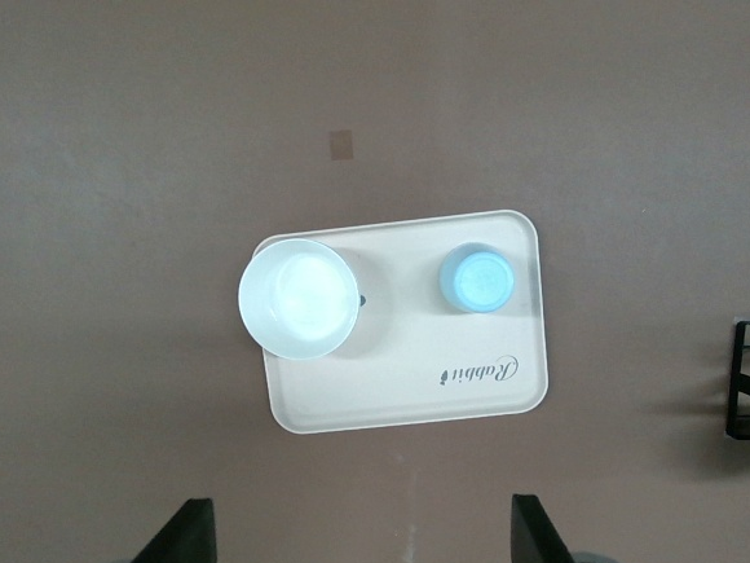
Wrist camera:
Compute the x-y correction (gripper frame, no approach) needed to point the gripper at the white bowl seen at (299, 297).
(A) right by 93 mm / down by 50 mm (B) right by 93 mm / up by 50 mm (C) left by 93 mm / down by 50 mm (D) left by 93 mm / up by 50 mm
D
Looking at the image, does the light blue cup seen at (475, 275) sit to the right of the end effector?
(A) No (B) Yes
B
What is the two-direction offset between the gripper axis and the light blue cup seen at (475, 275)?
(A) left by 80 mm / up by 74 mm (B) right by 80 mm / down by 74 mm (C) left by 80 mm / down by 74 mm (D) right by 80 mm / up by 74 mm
D
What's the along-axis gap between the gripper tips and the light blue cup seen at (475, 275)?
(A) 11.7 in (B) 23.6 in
A
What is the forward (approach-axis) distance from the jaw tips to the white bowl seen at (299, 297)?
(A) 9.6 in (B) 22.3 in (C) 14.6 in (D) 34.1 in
C
